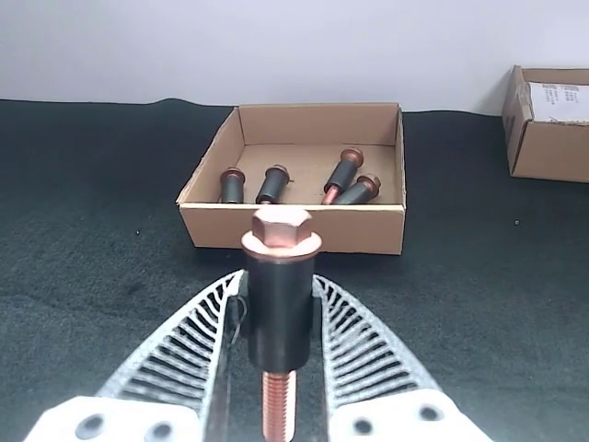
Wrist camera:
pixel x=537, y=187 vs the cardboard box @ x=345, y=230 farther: Pixel x=537, y=187
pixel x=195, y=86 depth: 50.2 cm
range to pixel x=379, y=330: 10.3 cm
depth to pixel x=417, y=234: 30.5 cm
